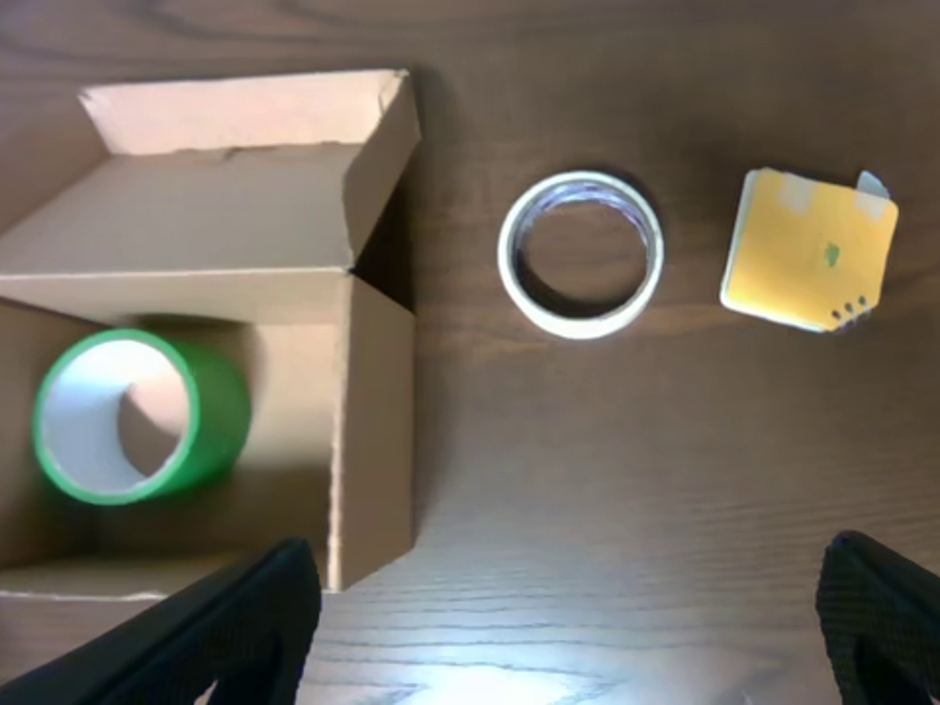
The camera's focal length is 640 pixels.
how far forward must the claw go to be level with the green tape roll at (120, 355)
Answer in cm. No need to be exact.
~23 centimeters
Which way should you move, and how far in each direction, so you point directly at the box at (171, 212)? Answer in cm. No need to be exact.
Left: 20 centimeters / up: 0 centimeters
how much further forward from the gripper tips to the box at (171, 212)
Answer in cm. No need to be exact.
~25 centimeters
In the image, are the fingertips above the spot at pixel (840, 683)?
Yes
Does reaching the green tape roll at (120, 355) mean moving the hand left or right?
Left
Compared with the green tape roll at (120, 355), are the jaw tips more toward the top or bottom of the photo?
Bottom
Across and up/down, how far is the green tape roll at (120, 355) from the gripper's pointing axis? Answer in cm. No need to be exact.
Left: 24 centimeters / down: 7 centimeters
